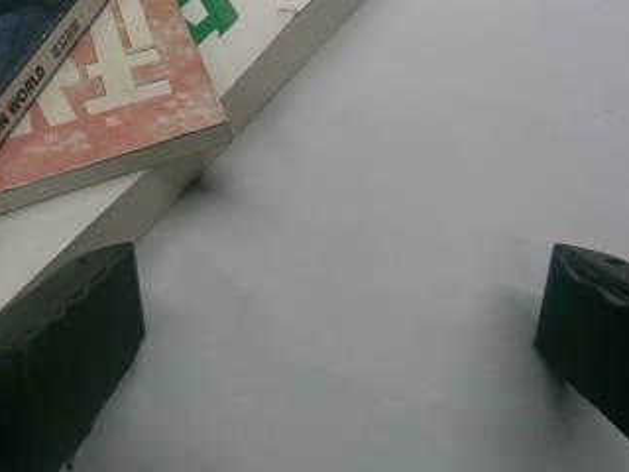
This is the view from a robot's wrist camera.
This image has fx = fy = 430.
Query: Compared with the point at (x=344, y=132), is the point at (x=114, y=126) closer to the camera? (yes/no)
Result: Yes.
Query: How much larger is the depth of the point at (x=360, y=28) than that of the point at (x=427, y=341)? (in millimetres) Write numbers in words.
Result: Forty-eight millimetres.
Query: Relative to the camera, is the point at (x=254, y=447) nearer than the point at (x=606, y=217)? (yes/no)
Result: Yes.
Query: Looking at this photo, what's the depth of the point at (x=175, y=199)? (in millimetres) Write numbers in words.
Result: One hundred eleven millimetres.
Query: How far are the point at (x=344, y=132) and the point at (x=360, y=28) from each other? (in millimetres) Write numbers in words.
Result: Forty-seven millimetres.
